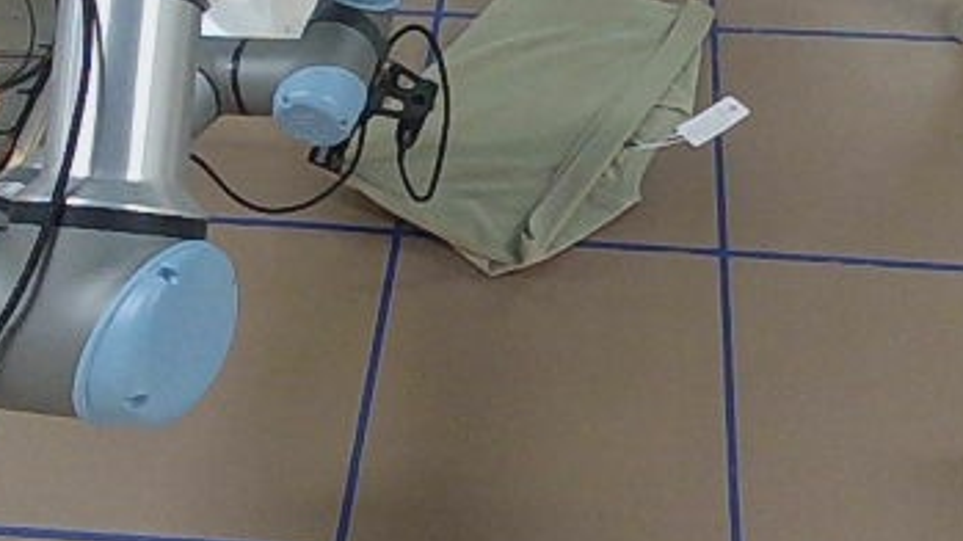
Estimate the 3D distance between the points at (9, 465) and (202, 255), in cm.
61.4
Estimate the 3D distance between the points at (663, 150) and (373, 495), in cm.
57.9
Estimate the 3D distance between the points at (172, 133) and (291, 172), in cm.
68.2
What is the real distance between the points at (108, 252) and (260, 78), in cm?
38.7
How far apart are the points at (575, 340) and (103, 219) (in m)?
0.654
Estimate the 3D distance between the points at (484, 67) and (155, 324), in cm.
88.2
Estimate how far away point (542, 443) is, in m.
1.088
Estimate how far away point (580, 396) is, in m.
1.120
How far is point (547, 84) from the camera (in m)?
1.382
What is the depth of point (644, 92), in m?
1.375
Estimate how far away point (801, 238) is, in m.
1.247
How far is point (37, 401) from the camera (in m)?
0.613
